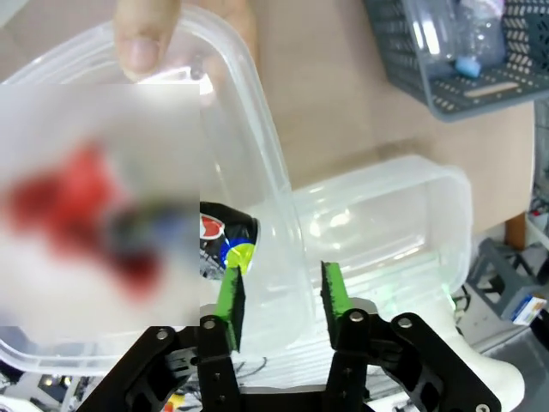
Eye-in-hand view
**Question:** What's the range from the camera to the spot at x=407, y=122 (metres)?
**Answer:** 0.370 m.

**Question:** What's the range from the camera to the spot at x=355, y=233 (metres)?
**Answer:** 0.453 m.

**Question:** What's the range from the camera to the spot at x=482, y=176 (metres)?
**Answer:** 0.412 m.

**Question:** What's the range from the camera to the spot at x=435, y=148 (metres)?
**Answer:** 0.388 m.

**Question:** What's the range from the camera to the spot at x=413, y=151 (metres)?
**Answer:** 0.392 m.

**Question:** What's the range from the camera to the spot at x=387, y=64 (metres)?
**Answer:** 0.318 m.

